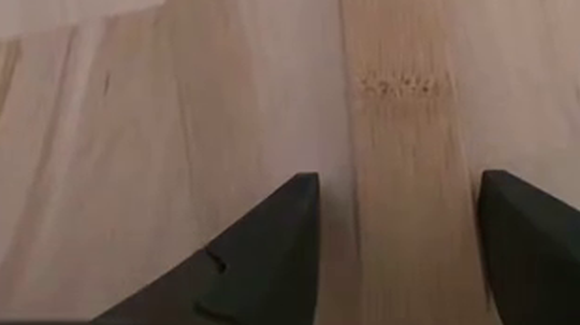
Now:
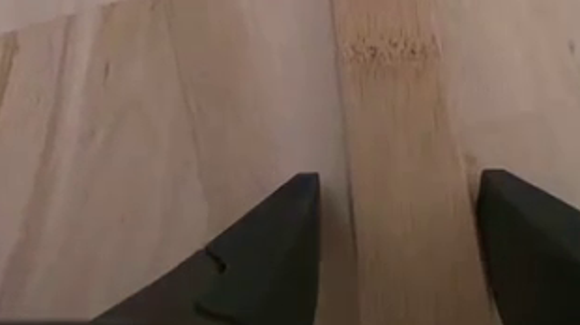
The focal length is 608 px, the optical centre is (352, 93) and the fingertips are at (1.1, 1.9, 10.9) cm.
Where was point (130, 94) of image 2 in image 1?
[128, 110]
